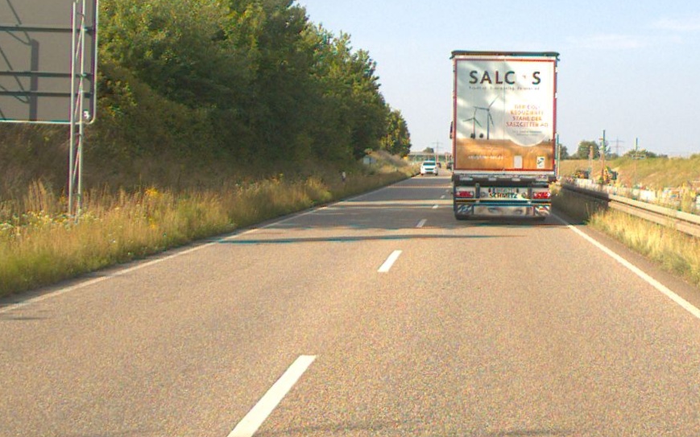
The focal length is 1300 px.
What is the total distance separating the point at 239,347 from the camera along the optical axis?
10.9 m

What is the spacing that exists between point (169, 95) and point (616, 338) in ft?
128

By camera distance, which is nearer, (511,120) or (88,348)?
(88,348)

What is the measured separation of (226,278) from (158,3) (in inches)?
1243

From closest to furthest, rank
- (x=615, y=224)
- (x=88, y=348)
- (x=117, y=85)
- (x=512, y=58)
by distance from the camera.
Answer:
1. (x=88, y=348)
2. (x=615, y=224)
3. (x=512, y=58)
4. (x=117, y=85)

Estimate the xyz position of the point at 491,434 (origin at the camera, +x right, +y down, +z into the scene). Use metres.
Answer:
(0.81, 1.18, 7.45)

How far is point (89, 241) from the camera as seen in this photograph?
772 inches

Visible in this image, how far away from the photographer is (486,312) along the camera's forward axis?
13.4 meters

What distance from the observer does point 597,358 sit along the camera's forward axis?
10248 millimetres

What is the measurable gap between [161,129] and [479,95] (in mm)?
14887

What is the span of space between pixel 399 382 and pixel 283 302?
5.45 metres

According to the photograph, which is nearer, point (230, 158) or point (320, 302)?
point (320, 302)

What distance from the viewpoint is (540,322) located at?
12.6m

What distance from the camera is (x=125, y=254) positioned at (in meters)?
20.7

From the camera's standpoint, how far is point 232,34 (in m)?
53.6

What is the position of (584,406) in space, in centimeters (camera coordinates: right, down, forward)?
(149, 114, 820)

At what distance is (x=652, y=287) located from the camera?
15900 mm

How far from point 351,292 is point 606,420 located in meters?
7.75

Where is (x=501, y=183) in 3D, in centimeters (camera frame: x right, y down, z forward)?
(395, -87, 3386)

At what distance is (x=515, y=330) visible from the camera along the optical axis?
473 inches

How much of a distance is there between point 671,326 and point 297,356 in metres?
3.90

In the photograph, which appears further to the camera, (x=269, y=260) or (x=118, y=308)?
(x=269, y=260)

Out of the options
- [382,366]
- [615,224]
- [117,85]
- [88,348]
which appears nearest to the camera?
[382,366]
